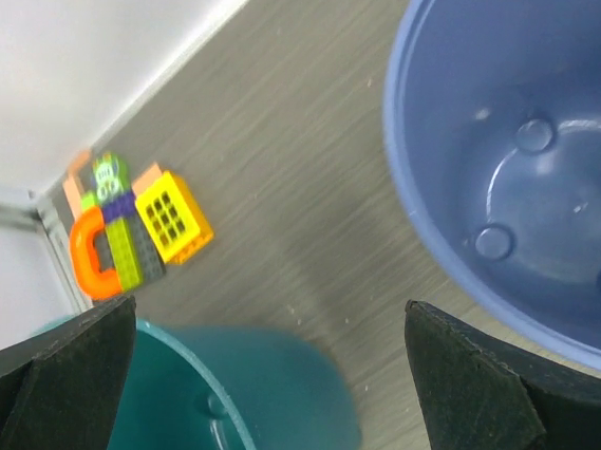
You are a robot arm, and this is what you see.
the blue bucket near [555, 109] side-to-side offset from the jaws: right: 27 centimetres
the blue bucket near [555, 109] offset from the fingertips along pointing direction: 30 centimetres
